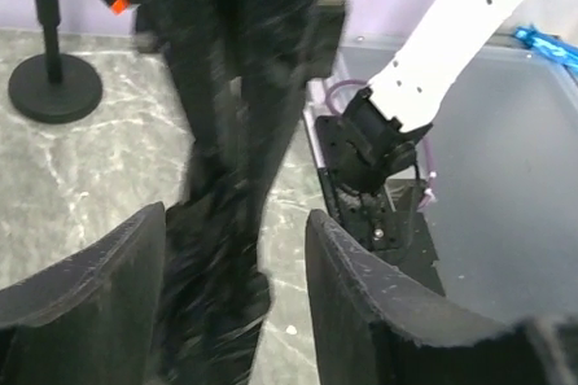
depth of the trash bag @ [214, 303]
(A) 30.2 centimetres
(B) 16.9 centimetres
-> (B) 16.9 centimetres
How far left or right should I steer the arm to line up with the trash bag?
-> 0.7 centimetres to the left
